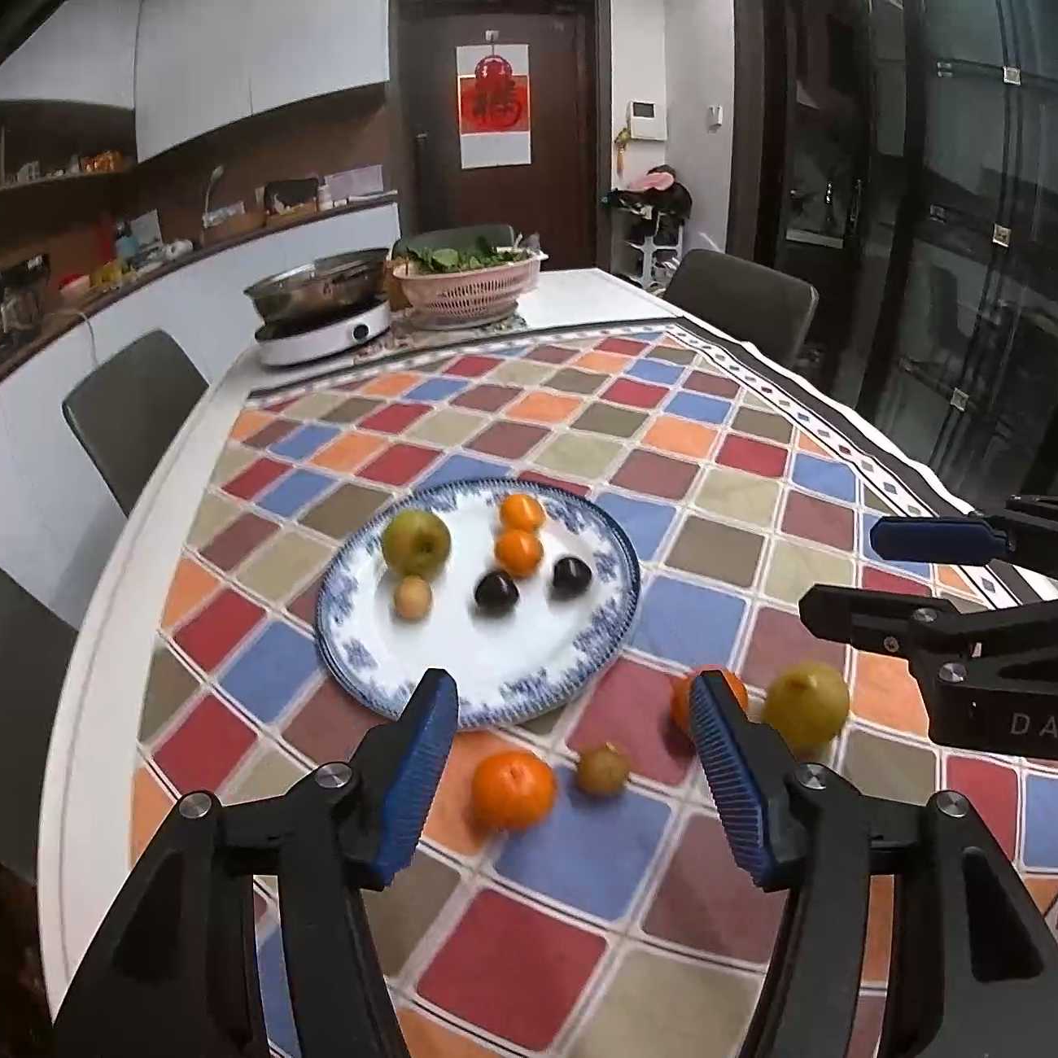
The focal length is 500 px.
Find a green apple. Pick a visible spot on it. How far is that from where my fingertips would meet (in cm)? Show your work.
Where the fingertips would meet: at (572, 683), depth: about 13.1 cm
Green apple: at (417, 541), depth: about 31.5 cm
Forward = object depth - fingertip depth = 31.5 - 13.1 = 18.4 cm
Right of the fingertips: about -10.1 cm
Down from the fingertips: about -4.2 cm
Straight-line distance = sqrt(forward^2 + right^2 + down^2) = sqrt(18.4^2 + (-10.1)^2 + (-4.2)^2) = 21.4 cm
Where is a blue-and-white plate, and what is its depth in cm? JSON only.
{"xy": [526, 662], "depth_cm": 28.7}
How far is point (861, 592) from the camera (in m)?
0.135
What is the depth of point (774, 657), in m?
0.290
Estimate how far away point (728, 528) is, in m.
0.379
